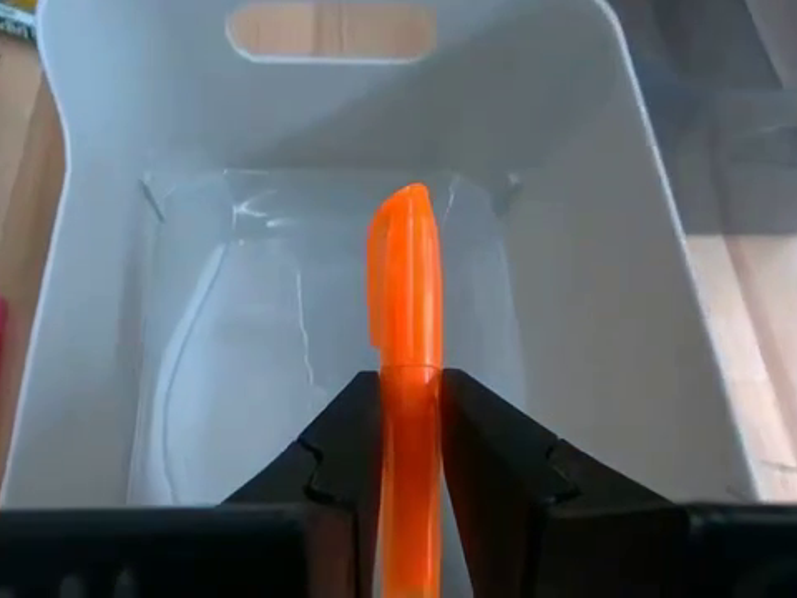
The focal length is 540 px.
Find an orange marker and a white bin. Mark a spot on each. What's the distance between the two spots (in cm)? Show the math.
Orange marker: pixel (402, 284), depth ≈ 9.9 cm
White bin: pixel (618, 216), depth ≈ 13.9 cm
Offset across the image ≈ 6.2 cm
Depth offset = 13.9 − 9.9 = 4.0 cm
Straight-line distance = √(offset across the image² + depth offset²) = √(6.2² + 4.0²) = 7.4 cm
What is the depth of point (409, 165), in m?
0.191
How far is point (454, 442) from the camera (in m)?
0.090
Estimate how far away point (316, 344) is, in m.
0.174
